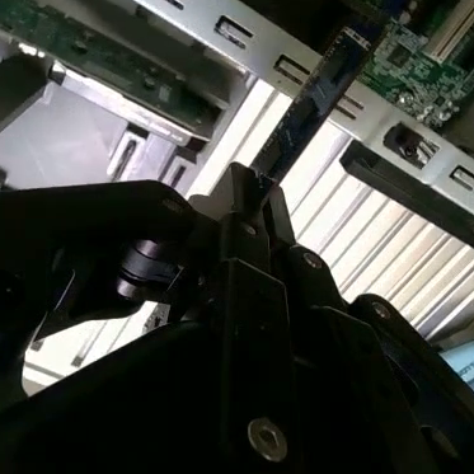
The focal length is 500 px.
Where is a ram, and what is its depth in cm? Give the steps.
Position in the image: (311, 104)
Edge pixels: (265, 174), (374, 15)
Size in the image = sqrt((374 - 265)**2 + (174 - 15)**2) = 193 px
Real size ~ 5.3 cm
Distance from the camera = focal length * real size / size in the image = 500 * 5.3 / 193 = 13.7 cm
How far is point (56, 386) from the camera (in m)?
0.066
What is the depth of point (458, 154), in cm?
17.6
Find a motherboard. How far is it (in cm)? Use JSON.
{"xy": [432, 55], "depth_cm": 30.1}
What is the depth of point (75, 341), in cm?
44.3
